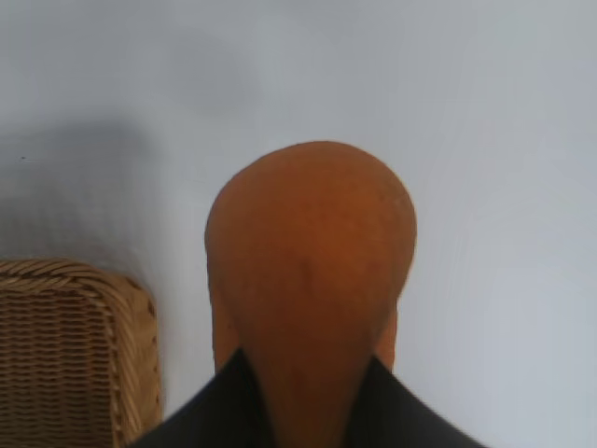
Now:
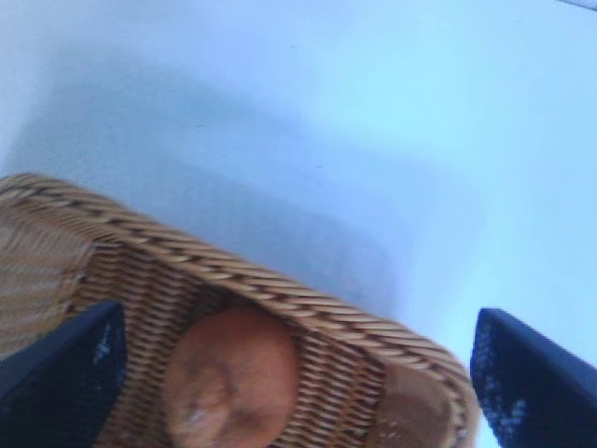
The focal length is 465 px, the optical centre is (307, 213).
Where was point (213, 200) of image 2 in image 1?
out of view
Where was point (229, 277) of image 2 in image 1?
out of view
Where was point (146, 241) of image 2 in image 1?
out of view
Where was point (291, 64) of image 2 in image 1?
out of view
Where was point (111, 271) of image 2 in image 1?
out of view
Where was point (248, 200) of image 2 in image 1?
out of view
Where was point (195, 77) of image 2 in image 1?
out of view
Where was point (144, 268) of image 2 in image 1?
out of view
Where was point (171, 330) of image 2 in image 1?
out of view
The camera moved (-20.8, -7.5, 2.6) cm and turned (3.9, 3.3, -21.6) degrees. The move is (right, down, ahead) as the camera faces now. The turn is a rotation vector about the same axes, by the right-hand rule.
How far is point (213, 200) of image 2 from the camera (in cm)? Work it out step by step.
Match in image 1: out of view, so can't triangulate
Estimated depth: about 30.2 cm
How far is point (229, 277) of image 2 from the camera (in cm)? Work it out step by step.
Match in image 1: out of view, so can't triangulate
Estimated depth: about 23.0 cm
